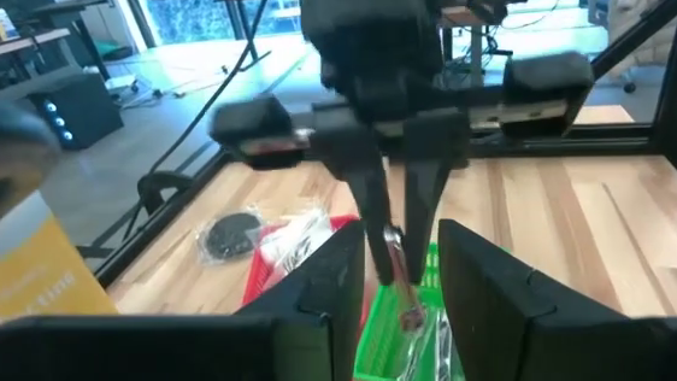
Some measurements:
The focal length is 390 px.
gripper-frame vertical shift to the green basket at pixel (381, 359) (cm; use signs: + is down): 21.2
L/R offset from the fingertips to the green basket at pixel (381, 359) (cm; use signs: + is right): -0.2
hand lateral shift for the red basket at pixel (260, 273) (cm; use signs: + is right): -12.6
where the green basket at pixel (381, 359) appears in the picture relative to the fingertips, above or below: below
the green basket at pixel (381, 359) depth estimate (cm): 33.3
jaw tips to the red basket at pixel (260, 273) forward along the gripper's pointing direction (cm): 24.7
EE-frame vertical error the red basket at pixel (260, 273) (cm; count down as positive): 18.5
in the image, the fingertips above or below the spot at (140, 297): above
